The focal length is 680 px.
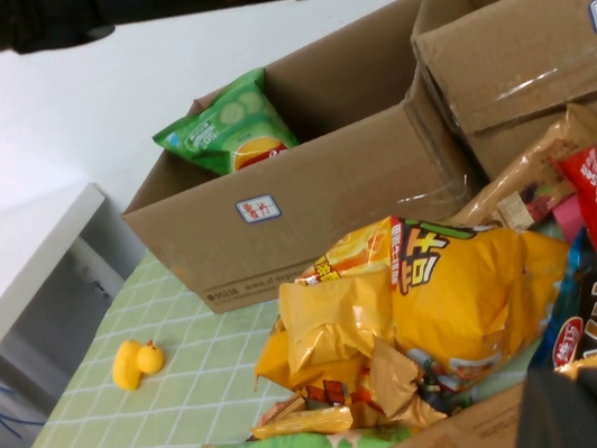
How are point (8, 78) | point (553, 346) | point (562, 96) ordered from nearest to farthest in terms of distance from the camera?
point (553, 346), point (562, 96), point (8, 78)

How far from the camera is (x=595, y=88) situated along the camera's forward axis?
1.519ft

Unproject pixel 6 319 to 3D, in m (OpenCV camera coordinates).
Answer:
(-0.367, 0.120, 0.860)

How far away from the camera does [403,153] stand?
20.48 inches

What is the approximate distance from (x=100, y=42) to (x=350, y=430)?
595 mm

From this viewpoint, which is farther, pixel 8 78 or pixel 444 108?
pixel 8 78

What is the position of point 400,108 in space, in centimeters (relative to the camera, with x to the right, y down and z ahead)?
(7.3, -8.4, 49.4)

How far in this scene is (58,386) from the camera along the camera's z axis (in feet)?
5.427

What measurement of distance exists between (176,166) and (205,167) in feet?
0.151

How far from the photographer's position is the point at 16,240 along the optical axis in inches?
39.02

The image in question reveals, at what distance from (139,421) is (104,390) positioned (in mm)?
98

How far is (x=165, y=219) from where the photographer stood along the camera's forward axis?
61.6cm

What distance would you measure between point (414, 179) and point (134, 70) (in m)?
0.441

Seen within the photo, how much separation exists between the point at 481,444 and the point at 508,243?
0.122 metres

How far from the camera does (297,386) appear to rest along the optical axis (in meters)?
0.462

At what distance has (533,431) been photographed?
10.9cm

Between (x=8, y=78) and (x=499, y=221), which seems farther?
(x=8, y=78)

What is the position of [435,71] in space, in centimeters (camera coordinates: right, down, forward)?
(9.5, -10.6, 47.5)

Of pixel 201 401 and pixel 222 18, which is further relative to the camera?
pixel 222 18

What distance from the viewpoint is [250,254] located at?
2.075ft

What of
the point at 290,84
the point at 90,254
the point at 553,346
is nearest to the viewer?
the point at 553,346

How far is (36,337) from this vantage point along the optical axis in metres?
1.510

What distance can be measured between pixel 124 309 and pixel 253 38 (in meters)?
0.366
